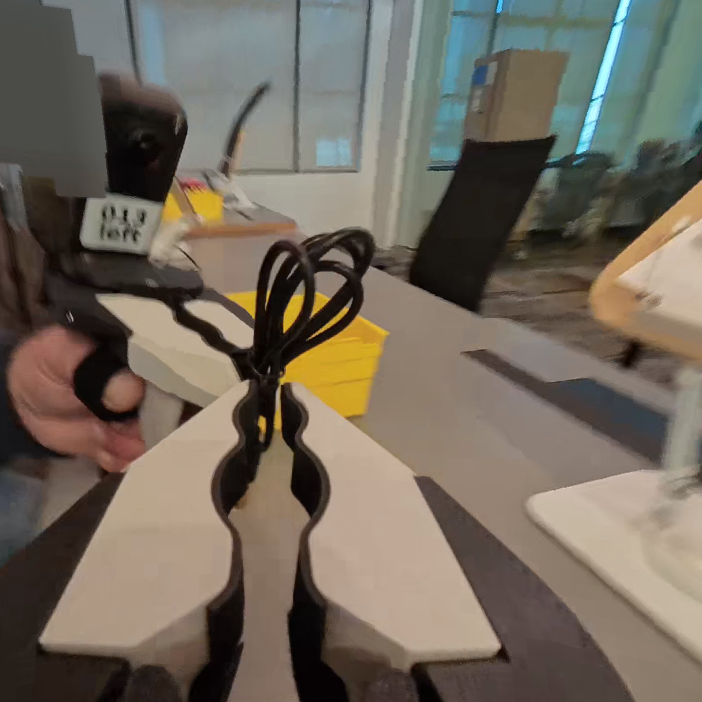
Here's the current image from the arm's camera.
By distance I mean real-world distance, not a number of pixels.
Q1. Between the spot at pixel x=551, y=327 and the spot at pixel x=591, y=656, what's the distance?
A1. Somewhere around 338.9 cm.

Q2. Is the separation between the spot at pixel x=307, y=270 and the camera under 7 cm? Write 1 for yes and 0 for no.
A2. 0

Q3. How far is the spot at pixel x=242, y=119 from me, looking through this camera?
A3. Somewhere near 231.8 cm.

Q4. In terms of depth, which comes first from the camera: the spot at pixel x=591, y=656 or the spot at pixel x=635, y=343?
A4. The spot at pixel x=591, y=656, by the look of it.

